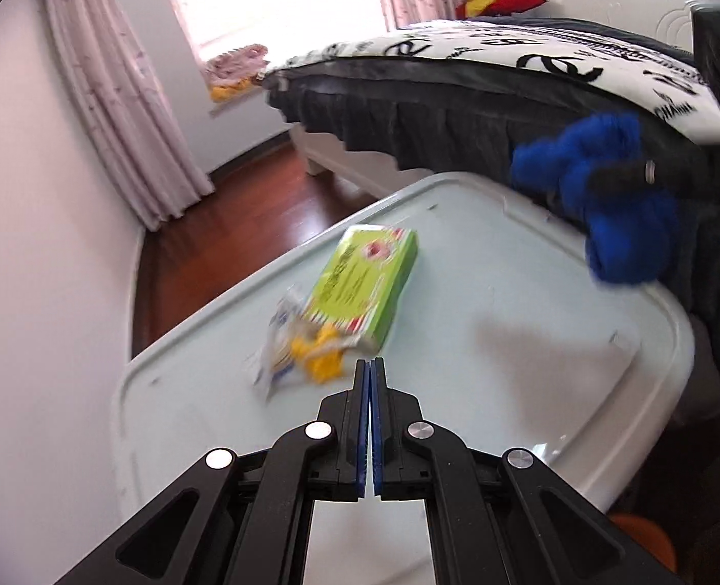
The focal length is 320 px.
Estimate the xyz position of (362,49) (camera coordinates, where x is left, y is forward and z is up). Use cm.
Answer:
(0.0, 51.9, 51.1)

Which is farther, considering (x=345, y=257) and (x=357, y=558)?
(x=345, y=257)

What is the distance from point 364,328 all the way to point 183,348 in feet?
0.84

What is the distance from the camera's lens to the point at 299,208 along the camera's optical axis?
128.5 cm

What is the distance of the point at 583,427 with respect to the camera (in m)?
0.18

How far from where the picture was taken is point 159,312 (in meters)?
1.10

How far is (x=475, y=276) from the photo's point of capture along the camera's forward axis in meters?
0.31

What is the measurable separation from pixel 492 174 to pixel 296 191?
1136 millimetres

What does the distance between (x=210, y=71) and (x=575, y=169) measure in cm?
215.3

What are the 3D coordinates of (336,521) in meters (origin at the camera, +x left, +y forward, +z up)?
(0.020, 0.194, -0.174)

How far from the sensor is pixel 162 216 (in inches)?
63.48

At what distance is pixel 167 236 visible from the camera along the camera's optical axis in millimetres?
1550

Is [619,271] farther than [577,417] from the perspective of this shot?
No

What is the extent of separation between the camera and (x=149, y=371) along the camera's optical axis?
1.153ft

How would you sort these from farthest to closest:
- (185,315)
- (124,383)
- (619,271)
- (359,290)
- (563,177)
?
1. (185,315)
2. (124,383)
3. (359,290)
4. (563,177)
5. (619,271)

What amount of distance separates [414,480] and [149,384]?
1.337ft

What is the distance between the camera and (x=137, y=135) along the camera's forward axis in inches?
50.06

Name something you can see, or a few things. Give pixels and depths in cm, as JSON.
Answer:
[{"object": "plastic storage bin", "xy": [471, 381], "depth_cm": 24.3}, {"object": "green medicine box", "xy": [363, 283], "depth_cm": 30.5}, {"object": "bed", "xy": [522, 95], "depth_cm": 29.6}, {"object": "bundled blue cloth", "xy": [619, 207], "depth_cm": 11.0}]
